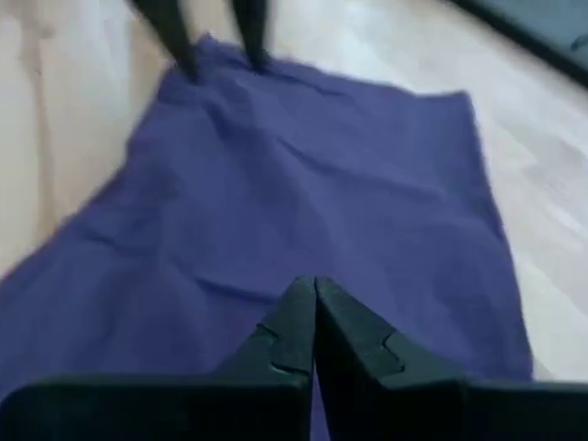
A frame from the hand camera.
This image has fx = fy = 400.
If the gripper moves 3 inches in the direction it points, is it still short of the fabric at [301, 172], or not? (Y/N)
Y.
